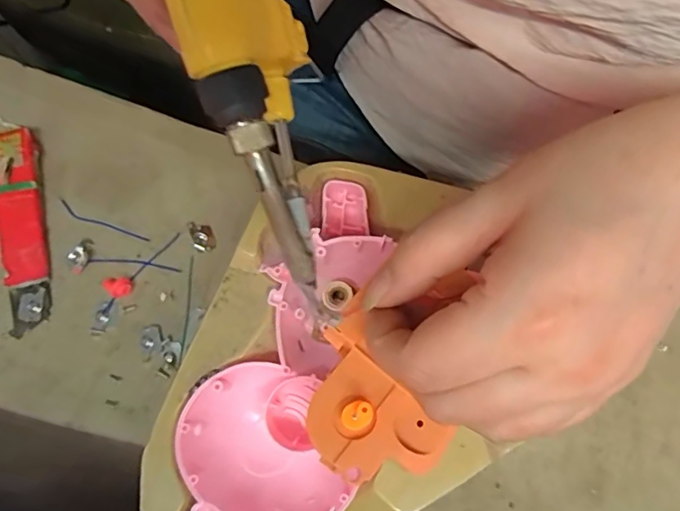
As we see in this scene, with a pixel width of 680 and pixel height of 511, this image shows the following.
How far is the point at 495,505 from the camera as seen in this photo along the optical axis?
23.4 centimetres

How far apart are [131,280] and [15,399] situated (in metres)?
0.07

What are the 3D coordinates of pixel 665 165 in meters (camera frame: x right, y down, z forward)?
(0.089, -0.025, 0.130)

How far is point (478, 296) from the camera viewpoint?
13.2 cm

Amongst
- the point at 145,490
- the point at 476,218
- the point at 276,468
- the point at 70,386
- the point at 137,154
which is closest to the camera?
the point at 476,218

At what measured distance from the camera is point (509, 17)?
0.25m

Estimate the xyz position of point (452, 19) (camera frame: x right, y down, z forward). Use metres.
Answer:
(0.058, -0.120, 0.254)

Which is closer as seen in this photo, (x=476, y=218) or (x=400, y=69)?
(x=476, y=218)

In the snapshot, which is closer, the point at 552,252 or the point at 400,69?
the point at 552,252

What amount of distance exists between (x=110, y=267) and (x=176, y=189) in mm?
51

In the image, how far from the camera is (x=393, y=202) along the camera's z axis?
0.24 metres

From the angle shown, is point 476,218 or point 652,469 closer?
point 476,218

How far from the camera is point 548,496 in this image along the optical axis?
233 millimetres

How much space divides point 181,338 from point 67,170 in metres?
0.11

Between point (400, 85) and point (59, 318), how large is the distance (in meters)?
0.22

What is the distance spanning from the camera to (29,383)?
250 millimetres

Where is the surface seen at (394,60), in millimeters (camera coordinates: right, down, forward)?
(33, -115, 298)

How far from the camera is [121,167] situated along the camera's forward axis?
28.4cm

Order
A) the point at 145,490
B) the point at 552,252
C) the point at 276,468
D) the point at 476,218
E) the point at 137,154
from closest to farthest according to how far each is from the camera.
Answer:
the point at 552,252
the point at 476,218
the point at 145,490
the point at 276,468
the point at 137,154

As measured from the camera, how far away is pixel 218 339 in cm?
20.7

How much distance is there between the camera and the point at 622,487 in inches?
9.16

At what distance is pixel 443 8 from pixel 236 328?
0.19m

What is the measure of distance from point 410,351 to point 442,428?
0.05 metres
